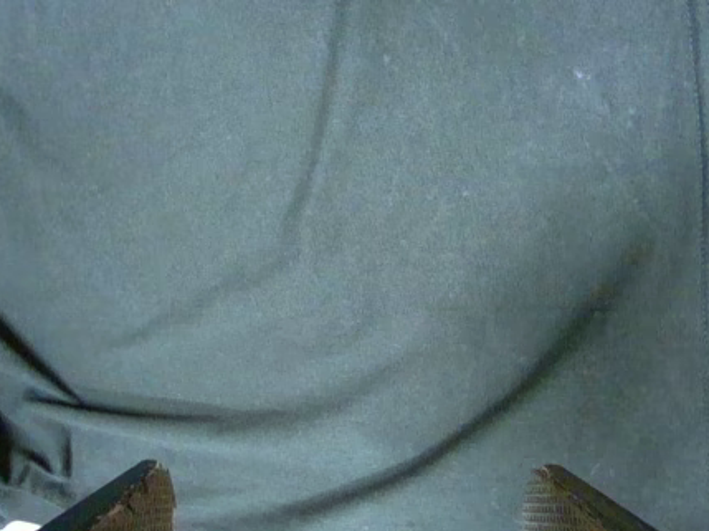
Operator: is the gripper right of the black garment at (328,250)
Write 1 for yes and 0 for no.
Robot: 1
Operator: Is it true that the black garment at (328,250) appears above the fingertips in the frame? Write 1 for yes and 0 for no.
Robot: 1
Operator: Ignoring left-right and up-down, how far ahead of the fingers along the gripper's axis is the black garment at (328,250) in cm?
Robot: 17.4
